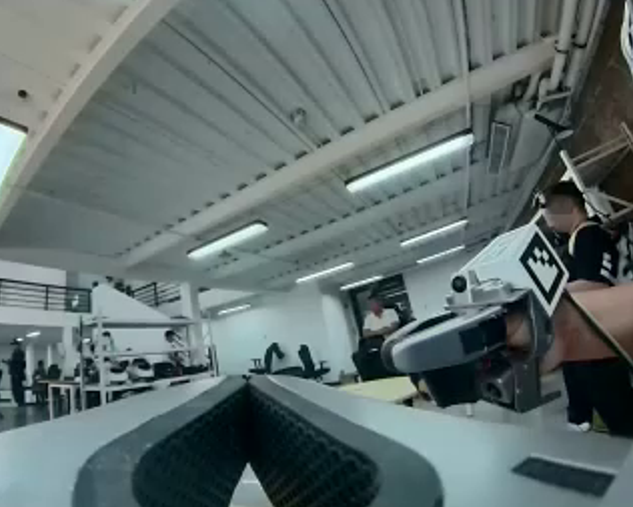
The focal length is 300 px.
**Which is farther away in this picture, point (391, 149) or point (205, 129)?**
Point (391, 149) is farther.

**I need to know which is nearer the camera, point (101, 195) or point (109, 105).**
Point (109, 105) is nearer the lens.

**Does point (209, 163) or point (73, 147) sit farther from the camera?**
I think point (209, 163).

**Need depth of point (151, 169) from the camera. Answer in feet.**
About 7.7 ft from the camera.

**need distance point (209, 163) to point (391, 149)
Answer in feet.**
About 6.1 ft.

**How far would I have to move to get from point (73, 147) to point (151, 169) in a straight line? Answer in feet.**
It's about 2.4 ft.

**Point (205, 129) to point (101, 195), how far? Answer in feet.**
I get 4.5 ft.

